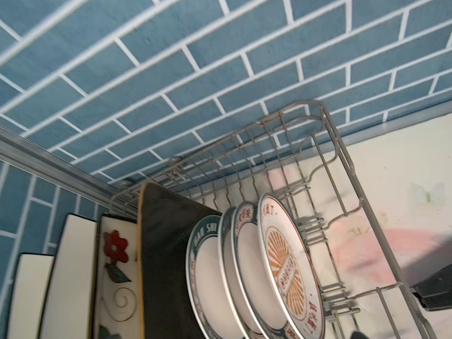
the round plate at (289, 268) forward distance from tips along the tool axis (centimeters): 18.4
end effector to the dish rack at (258, 159) axial (centimeters): 40.0
side offset from the gripper to the dish rack at (258, 159) (centimeters): 4.6 to the right
